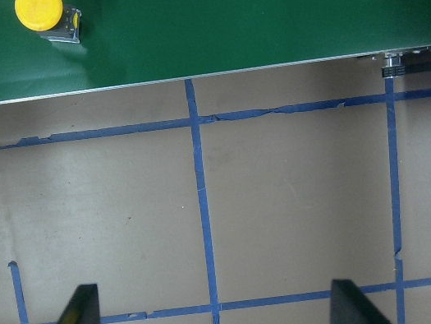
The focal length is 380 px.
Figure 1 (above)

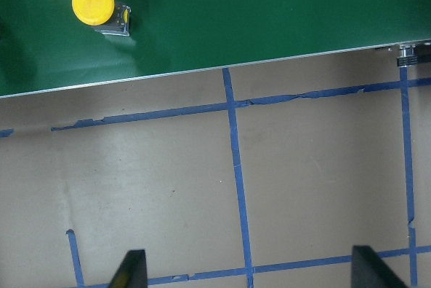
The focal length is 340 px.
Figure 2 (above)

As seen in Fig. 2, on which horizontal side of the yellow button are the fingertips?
Right
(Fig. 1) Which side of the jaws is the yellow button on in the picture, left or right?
Left
